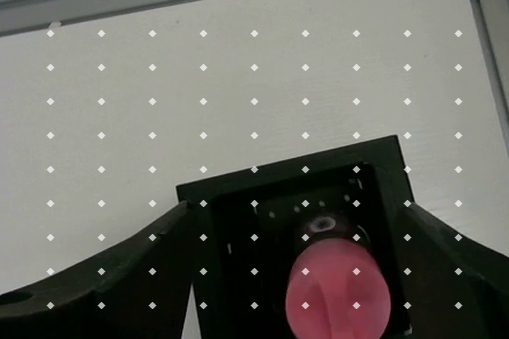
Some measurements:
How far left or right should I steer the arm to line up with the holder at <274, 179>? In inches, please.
About 0.4 in to the left, I think.
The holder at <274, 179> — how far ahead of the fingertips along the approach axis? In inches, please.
Approximately 1.8 in.
